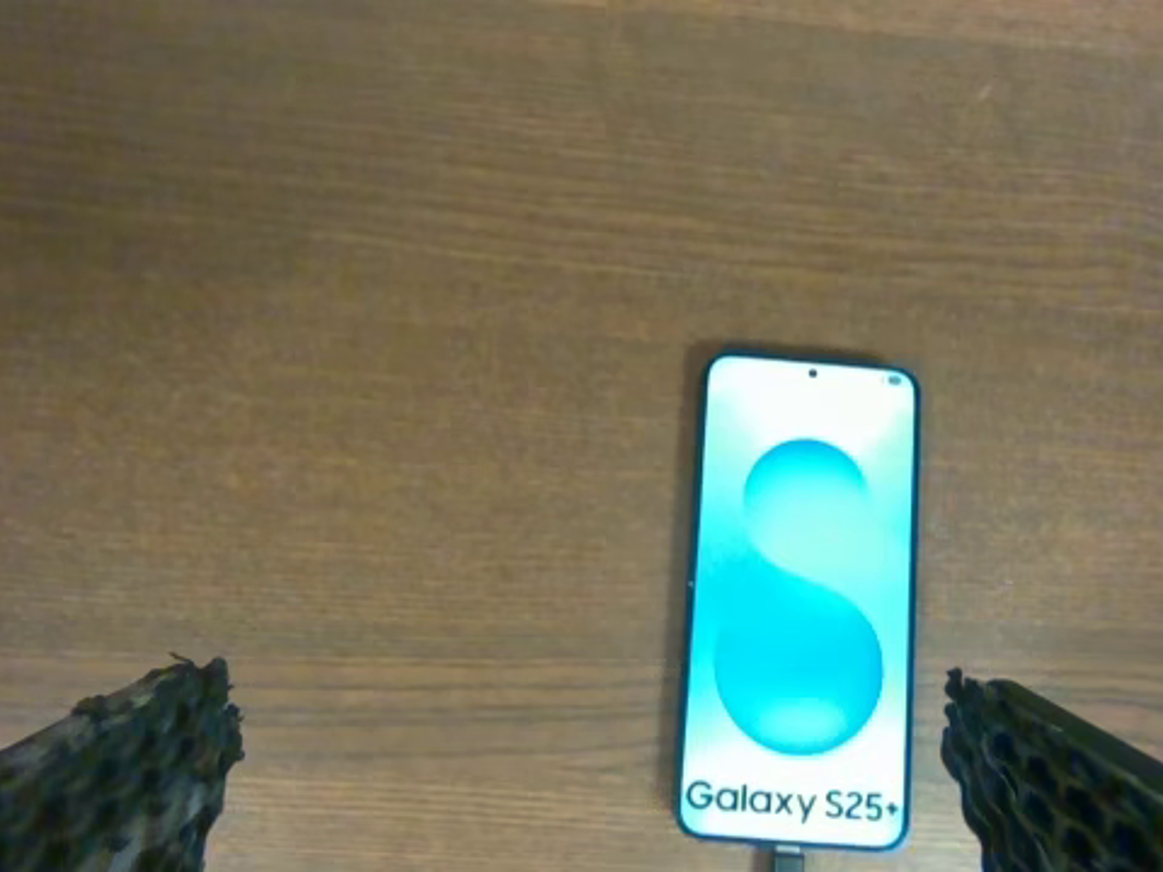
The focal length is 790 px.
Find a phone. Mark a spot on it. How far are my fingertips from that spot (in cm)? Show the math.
Where the fingertips would meet: at (599, 716), depth ≈ 9.5 cm
Phone: at (795, 681), depth ≈ 25.7 cm
Forward = object depth − fingertip depth = 25.7 − 9.5 = 16.2 cm
Right of the fingertips ≈ 6.3 cm
Down from the fingertips ≈ 4.6 cm
Distance = √(forward² + right² + down²) = √(16.2² + 6.3² + 4.6²) = 18.0 cm
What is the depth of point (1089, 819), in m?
0.07
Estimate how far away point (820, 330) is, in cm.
28.5
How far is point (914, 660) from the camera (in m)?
0.26
